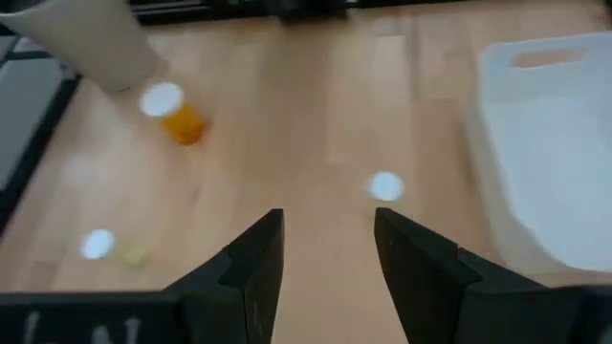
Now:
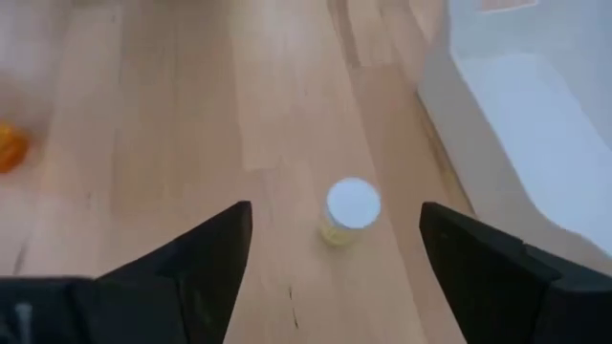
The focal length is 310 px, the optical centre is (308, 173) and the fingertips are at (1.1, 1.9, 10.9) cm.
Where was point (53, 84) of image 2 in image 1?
[219, 91]
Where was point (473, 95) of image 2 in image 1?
[488, 132]
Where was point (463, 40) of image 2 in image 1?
[494, 90]
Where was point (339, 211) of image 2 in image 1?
[376, 190]
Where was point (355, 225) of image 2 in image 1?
[384, 199]
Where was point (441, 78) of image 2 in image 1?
[474, 117]
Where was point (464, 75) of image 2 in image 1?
[484, 116]
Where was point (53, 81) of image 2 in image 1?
[219, 89]
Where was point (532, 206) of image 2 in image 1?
[512, 212]
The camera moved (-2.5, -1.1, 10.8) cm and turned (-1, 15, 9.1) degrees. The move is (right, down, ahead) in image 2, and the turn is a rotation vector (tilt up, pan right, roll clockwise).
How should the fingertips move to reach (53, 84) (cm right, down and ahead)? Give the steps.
In image 1: (219, 91)
Lens distortion: too large to triangulate
Depth ≈ 23.9 cm
Right of the camera ≈ -20.0 cm
Down from the camera ≈ -6.9 cm
Offset = (right, down, depth) - fingertips = (-20.0, -6.9, 23.9) - (1.1, 1.9, 10.9) = (-21.1, -8.8, 13.0) cm
Would the fingertips close on that exact spot? no
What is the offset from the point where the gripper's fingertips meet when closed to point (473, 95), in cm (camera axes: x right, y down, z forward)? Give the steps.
In image 1: (488, 132)
Lens distortion: small
Without the rotation = (488, 132) rotated by (1, -15, -9.1) degrees = (385, 112)
Parallax in x = 385 - 473 = -88 px
Pixels from centre = 385 - 308 = 77 px
Depth = (focal length × move right - pixels from centre × move ahead) / parallax = (310 × (-2.5) - 77 × 10.8) / (-88) = (-775 - 831.6) / (-88) = -1606.6 / (-88) = 18.3 cm
Right of the camera ≈ 9.9 cm
Down from the camera ≈ -4.7 cm
Offset = (right, down, depth) - fingertips = (9.9, -4.7, 18.3) - (1.1, 1.9, 10.9) = (8.8, -6.6, 7.4) cm
Would the fingertips close on that exact spot? no
